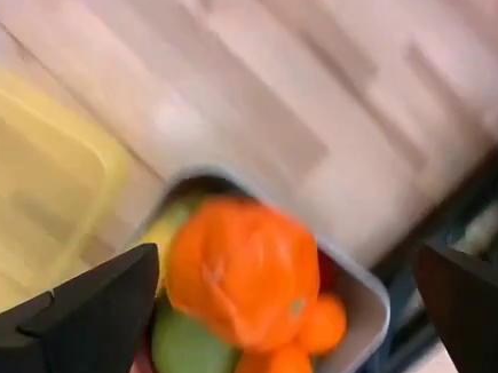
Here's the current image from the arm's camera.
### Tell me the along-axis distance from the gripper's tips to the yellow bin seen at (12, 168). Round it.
Around 15 cm.

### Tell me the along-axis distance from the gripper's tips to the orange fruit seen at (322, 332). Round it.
Around 6 cm.

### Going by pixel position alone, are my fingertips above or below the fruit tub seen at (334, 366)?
Above.

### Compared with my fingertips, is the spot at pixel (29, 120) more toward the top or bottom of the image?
Top.

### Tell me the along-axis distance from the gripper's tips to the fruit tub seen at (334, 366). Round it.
Around 7 cm.

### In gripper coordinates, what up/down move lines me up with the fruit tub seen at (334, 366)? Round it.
11 cm down.

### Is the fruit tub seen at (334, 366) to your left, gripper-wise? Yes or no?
No.

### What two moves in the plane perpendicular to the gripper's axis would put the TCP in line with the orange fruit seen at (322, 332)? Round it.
2 cm right; 8 cm down.

